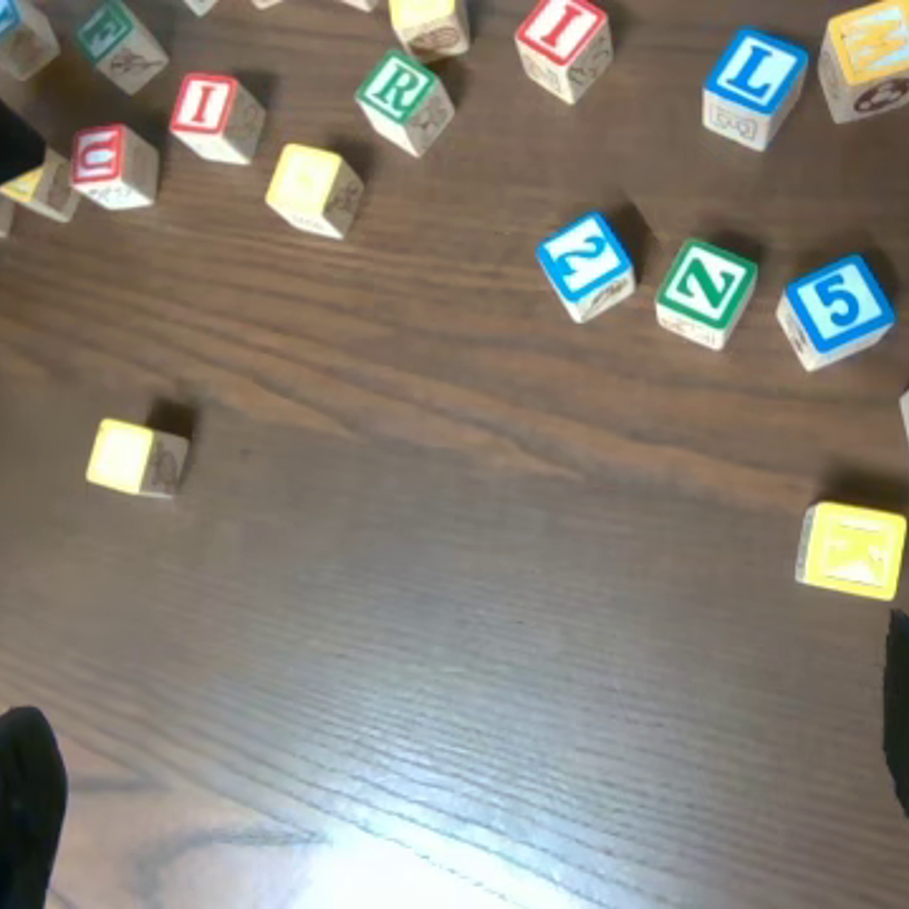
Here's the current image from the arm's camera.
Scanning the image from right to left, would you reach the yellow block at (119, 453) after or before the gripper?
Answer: after
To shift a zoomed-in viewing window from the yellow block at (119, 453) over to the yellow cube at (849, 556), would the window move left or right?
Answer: right
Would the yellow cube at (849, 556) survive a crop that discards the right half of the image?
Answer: no
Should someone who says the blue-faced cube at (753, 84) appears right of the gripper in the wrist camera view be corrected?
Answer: no
